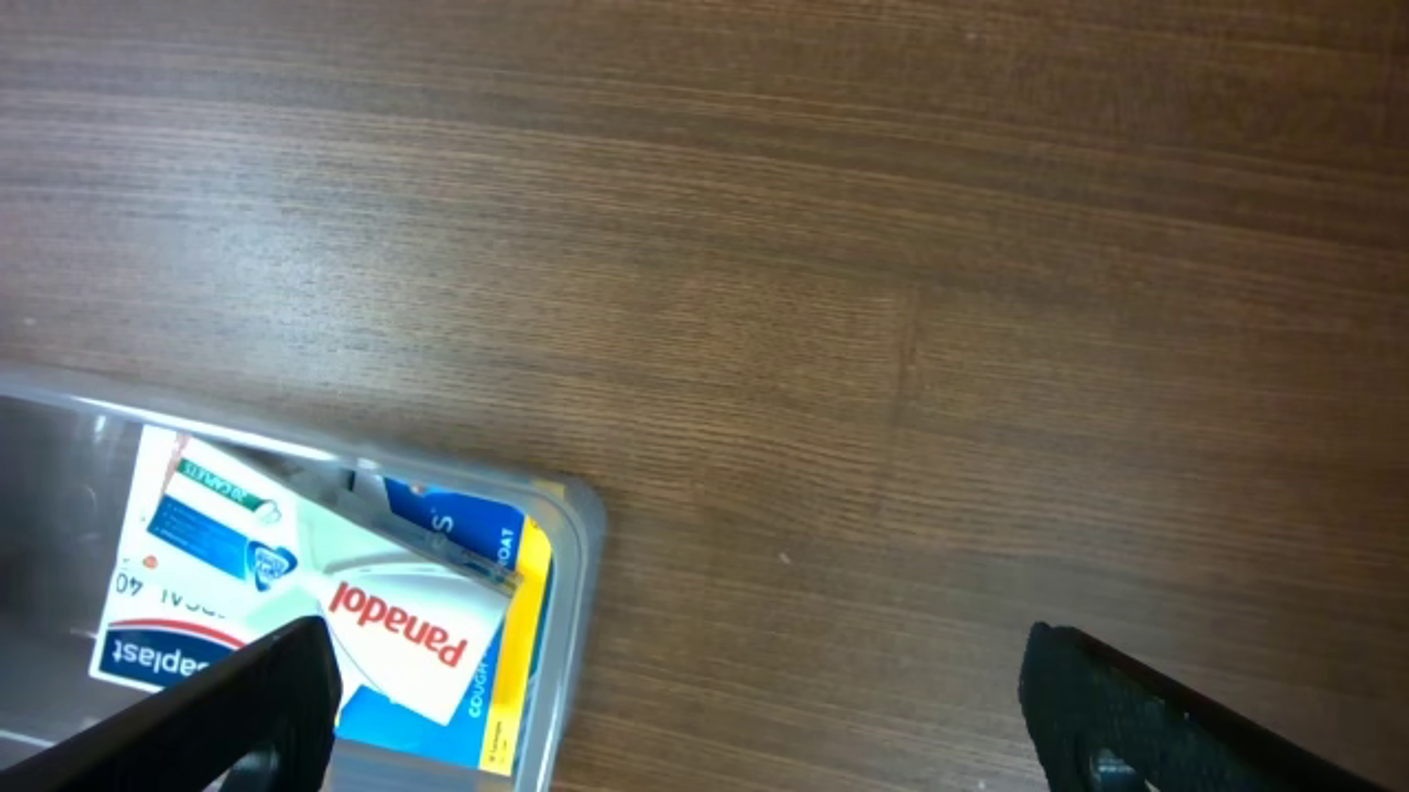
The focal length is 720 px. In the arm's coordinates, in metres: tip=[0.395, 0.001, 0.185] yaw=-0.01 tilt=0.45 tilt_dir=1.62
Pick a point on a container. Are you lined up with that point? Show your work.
Container: at (75, 414)
Where the gripper would land: (715, 489)
Error right in the picture ≈ -0.280 m
Error up in the picture ≈ 0.029 m
Picture right, in the arm's axes = (cos(yaw), sin(yaw)) = (cos(-0.01), sin(-0.01)) = (1.000, -0.010)
Picture up, in the arm's axes = (-sin(yaw), cos(yaw)) = (0.010, 1.000)
Move = error right × picture right + error up × picture up = -0.280 × (1.000, -0.010) + 0.029 × (0.010, 1.000) = (-0.280, 0.032) m
Goal = tip + move = (0.395, 0.001) + (-0.280, 0.032) = (0.115, 0.033) m
Length of the move = √((-0.280)² + 0.032²) = 0.282 m
Lined up (within 0.02 m)? 0.282 ≥ 0.02, so no
